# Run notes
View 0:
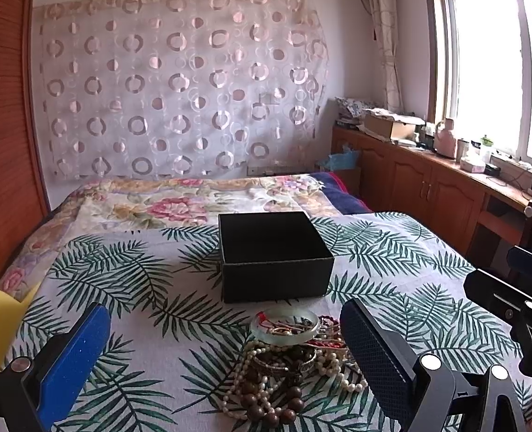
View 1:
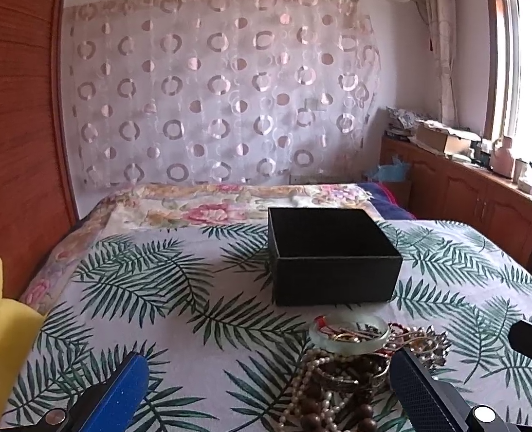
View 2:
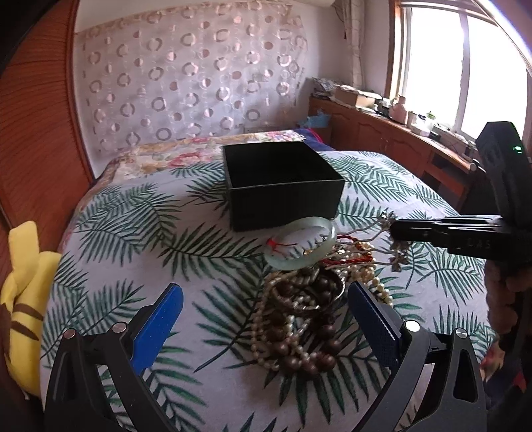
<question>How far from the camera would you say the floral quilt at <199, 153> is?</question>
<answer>1.12 m</answer>
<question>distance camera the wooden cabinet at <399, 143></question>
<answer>1.14 m</answer>
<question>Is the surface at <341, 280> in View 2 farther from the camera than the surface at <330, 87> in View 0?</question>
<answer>Nope</answer>
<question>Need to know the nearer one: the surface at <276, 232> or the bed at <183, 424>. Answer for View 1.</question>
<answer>The bed at <183, 424></answer>
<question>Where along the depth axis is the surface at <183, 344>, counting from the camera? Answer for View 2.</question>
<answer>0.13 m</answer>
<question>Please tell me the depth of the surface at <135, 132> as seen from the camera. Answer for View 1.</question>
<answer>1.97 m</answer>
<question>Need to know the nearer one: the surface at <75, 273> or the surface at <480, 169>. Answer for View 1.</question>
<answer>The surface at <75, 273></answer>
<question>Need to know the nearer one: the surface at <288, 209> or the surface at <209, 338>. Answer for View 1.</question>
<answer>The surface at <209, 338></answer>
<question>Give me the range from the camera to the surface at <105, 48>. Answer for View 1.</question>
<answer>1.67 m</answer>
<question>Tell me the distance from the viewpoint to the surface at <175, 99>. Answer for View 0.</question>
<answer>1.92 m</answer>
